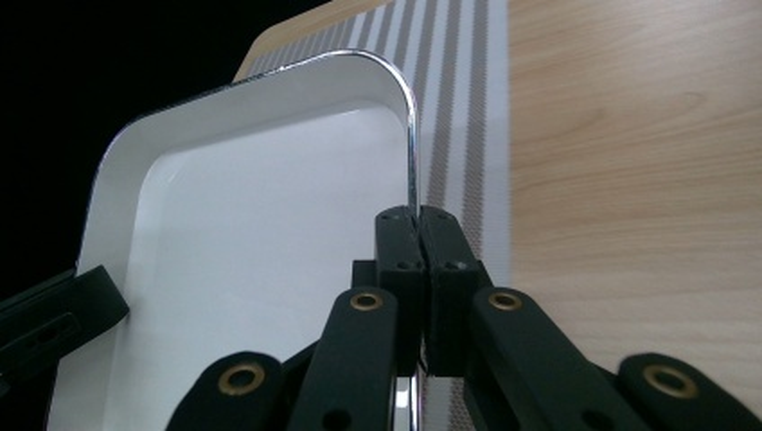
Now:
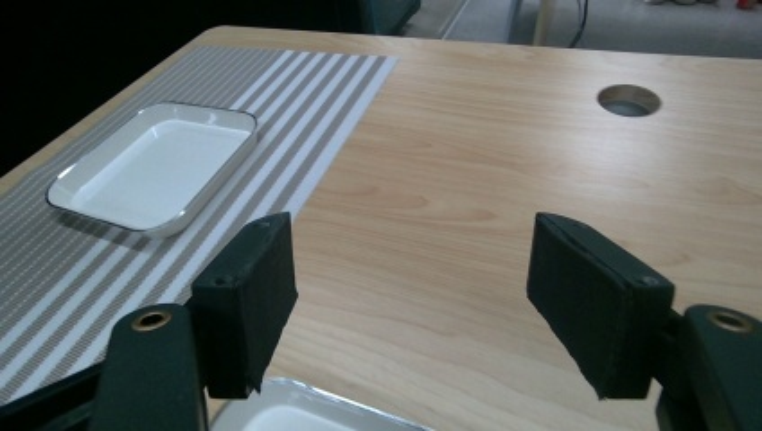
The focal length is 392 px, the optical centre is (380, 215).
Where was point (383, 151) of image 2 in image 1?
[574, 62]
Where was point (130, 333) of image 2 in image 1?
on the gripper
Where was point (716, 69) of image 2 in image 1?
out of view
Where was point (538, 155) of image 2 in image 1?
out of view
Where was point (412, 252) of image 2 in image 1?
[741, 171]
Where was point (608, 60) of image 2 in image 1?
out of view
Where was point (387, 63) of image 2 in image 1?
out of view
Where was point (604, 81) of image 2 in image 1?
out of view
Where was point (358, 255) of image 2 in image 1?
[648, 206]
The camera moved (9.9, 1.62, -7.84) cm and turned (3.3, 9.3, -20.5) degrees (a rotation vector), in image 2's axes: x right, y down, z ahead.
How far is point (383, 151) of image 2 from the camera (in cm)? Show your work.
In image 1: (574, 62)
Lens distortion: small
Corrected for the turn = (574, 62) rotated by (-3.3, -9.3, 20.5) degrees = (532, 157)
Parallax in x = 532 - 383 = 149 px
Pixels from centre = 532 - 380 = 152 px
Depth = (focal length * move right - pixels from centre * move ahead) / parallax = (392 * 9.9 - 152 * (-7.84)) / 149 = (3880.8 - (-1191.68)) / 149 = 5072.48 / 149 = 34.0 cm
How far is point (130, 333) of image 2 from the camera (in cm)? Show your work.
In image 1: it moves with the camera, so can't triangulate
Depth: about 6.2 cm
